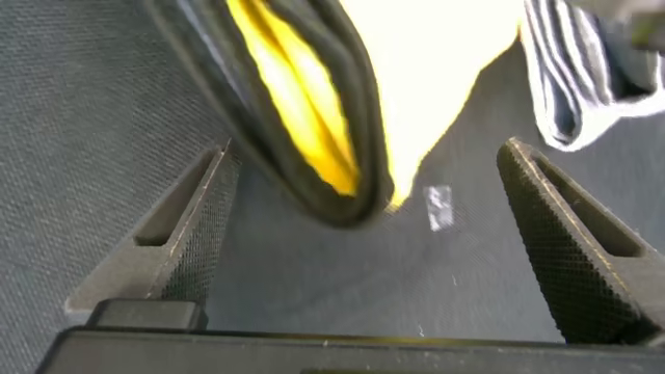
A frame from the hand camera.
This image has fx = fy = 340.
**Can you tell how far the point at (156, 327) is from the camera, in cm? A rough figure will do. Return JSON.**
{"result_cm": 6}

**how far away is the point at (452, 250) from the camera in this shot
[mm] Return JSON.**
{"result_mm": 205}

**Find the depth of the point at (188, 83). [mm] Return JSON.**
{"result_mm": 124}

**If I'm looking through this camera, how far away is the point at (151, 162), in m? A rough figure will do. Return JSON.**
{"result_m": 0.12}

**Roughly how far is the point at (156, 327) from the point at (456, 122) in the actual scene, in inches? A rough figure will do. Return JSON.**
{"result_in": 7}

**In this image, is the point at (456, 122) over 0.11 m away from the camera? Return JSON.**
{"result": true}

